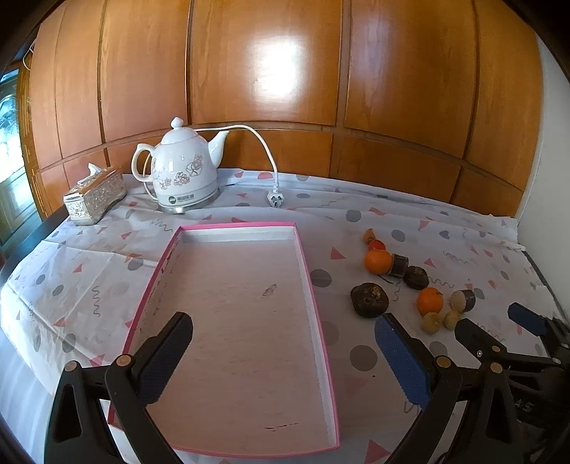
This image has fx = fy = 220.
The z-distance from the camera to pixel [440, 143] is 42 centimetres.
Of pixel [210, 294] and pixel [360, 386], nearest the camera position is pixel [360, 386].
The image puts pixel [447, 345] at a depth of 20 centimetres.
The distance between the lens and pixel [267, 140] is 50 centimetres.
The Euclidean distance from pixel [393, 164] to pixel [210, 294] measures 52 centimetres.
